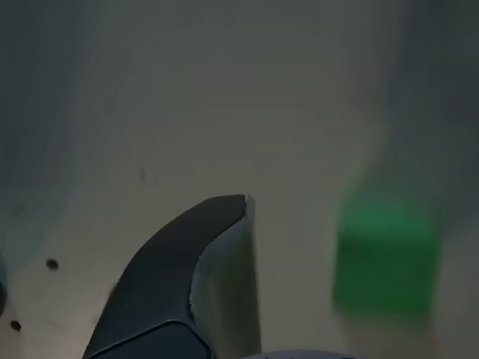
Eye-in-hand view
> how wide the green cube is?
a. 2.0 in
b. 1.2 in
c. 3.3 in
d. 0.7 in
a. 2.0 in
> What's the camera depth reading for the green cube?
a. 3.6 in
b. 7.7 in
b. 7.7 in
